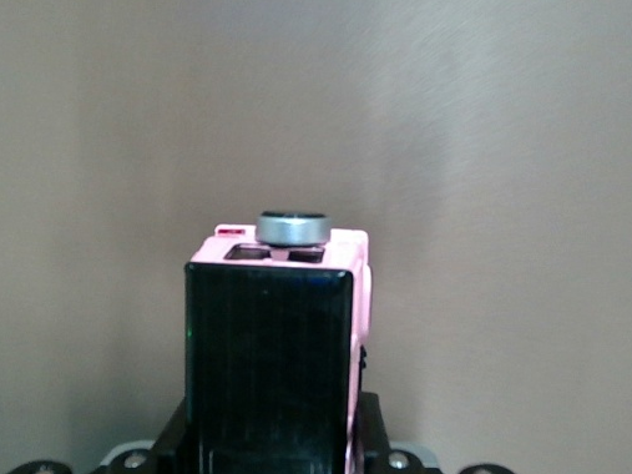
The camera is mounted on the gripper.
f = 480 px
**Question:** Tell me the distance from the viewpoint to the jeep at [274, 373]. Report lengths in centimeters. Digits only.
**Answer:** 12.4

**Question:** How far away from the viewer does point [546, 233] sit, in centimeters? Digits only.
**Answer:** 17.2

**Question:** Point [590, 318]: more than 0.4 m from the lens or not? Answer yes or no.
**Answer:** No

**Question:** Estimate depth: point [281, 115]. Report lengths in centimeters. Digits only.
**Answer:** 17.2

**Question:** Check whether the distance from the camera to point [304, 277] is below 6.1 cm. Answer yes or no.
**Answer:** No

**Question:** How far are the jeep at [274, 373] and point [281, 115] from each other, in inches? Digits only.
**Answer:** 3.6

